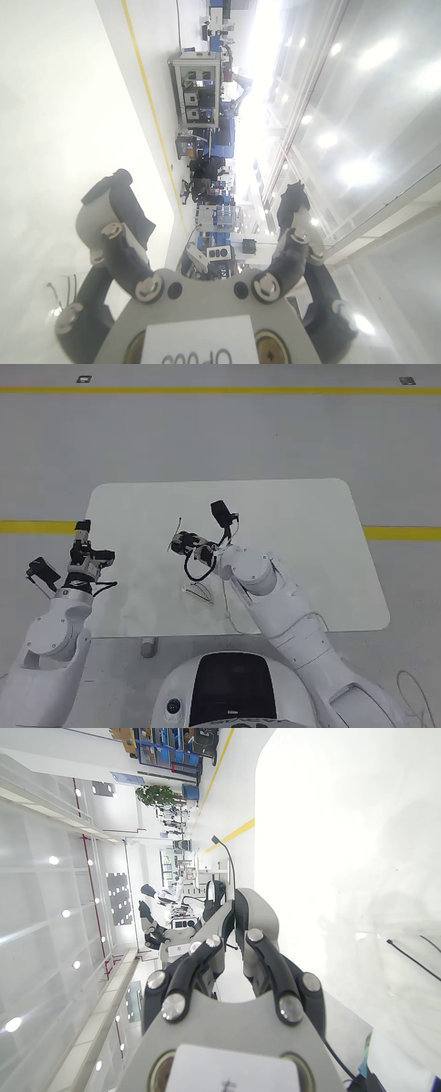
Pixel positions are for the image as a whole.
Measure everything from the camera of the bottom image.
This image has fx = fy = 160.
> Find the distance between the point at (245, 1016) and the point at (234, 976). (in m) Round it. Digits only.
3.13
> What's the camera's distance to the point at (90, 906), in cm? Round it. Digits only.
548
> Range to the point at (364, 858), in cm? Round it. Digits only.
22
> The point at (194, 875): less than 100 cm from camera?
No
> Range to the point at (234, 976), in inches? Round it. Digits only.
112
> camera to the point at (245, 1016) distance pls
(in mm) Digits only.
56
